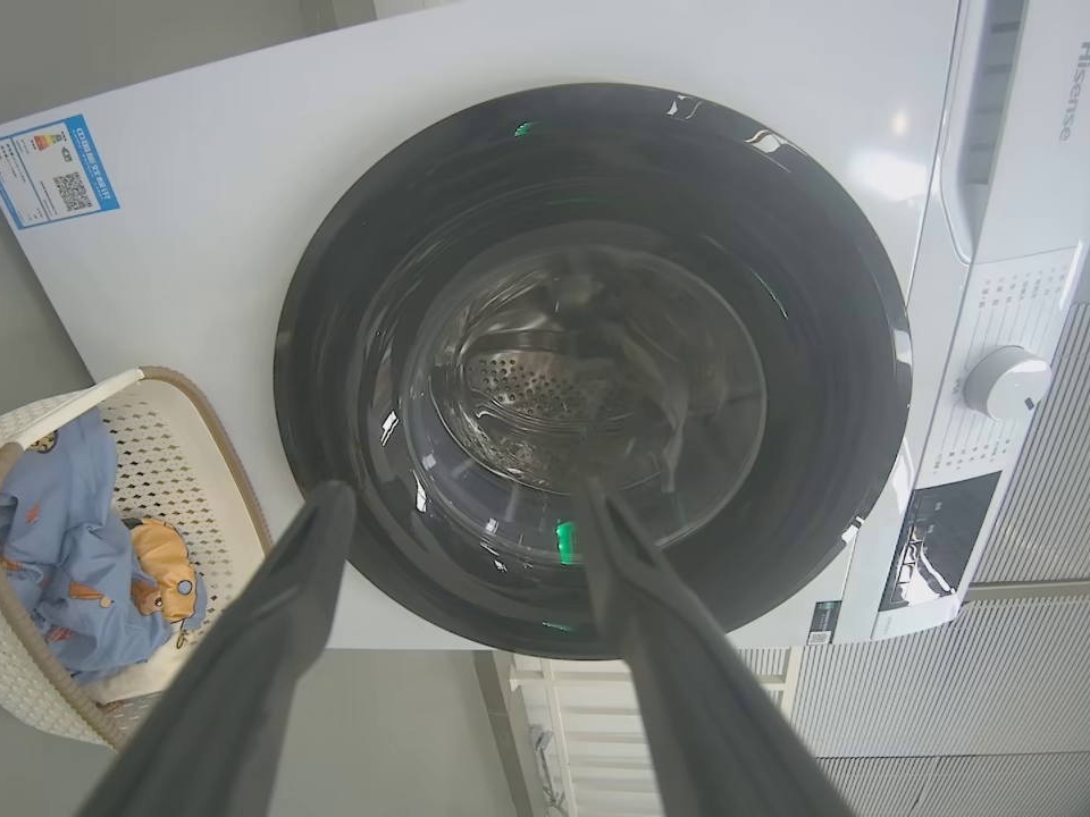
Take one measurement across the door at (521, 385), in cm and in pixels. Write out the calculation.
Actual span ≈ 44.8 cm
Edges: (283, 441), (897, 298)
Apparent span = √((897 − 283)² + (441 − 298)²) = 630 px
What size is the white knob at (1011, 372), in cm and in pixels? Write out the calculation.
Actual span ≈ 5.5 cm
Edges: (989, 417), (1024, 348)
Apparent span = √((1024 − 989)² + (417 − 348)²) = 77 px
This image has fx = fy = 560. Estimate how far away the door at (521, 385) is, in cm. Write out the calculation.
Depth = focal length × actual span ÷ apparent span = 560 × 44.8 ÷ 630 = 39.8 cm
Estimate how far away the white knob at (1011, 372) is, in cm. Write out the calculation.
Depth = focal length × actual span ÷ apparent span = 560 × 5.5 ÷ 77 = 40.0 cm
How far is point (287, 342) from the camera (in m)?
0.41
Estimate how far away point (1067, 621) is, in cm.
142.7
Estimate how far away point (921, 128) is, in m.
0.33
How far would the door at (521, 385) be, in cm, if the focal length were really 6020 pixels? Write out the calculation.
Depth = focal length × actual span ÷ apparent span = 6020 × 44.8 ÷ 630 = 428.1 cm
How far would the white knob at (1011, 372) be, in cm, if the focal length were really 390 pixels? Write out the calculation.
Depth = focal length × actual span ÷ apparent span = 390 × 5.5 ÷ 77 = 27.9 cm
